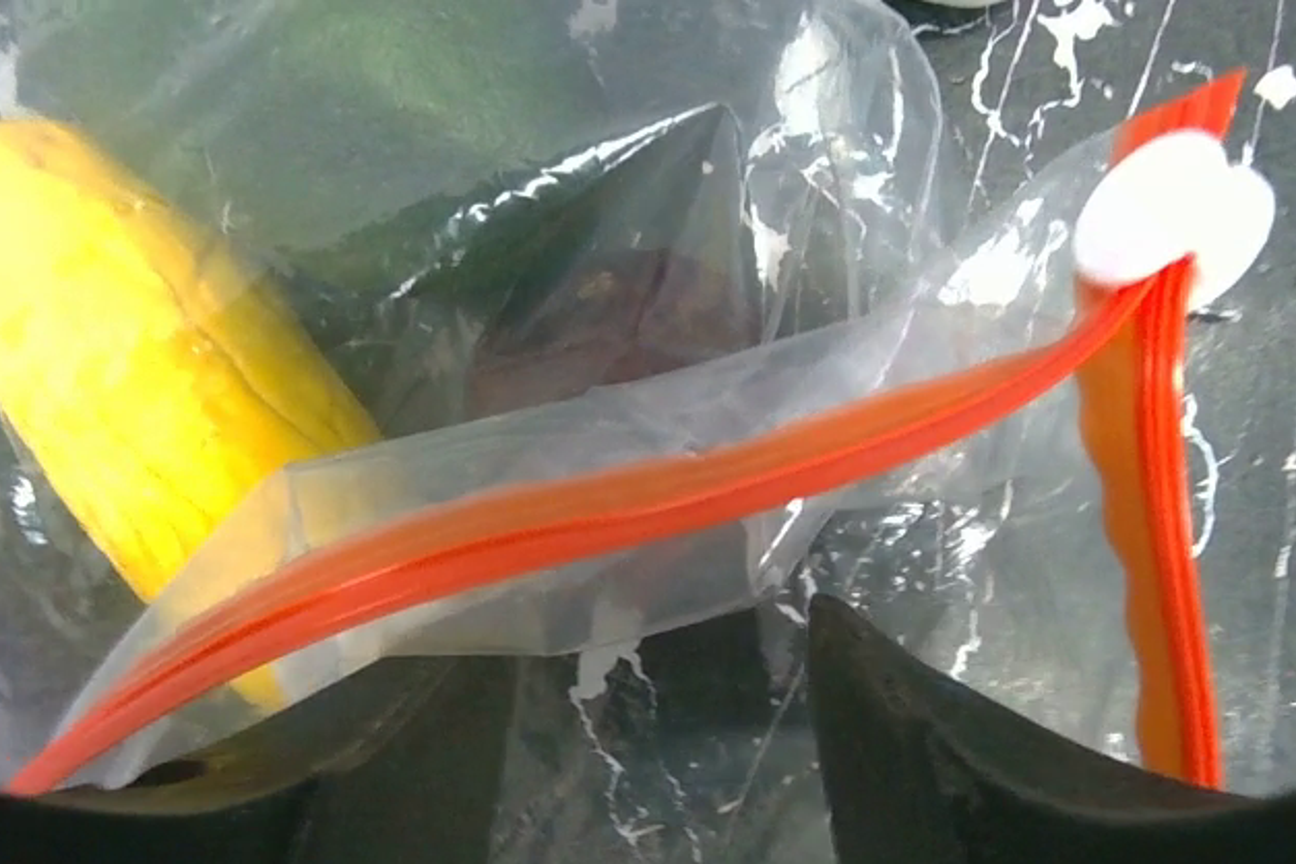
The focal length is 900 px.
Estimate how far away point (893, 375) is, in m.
0.158
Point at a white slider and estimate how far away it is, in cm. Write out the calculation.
Location: (1179, 205)
Endpoints: (1126, 285), (1226, 159)
Size in pixels = sqrt((1226 - 1126)**2 + (285 - 159)**2) = 161 px
Actual size ~ 2.7 cm
Distance from the camera = focal length * actual size / size in pixels = 900 * 2.7 / 161 = 15.1 cm
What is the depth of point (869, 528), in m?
0.171
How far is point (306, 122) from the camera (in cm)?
16.9
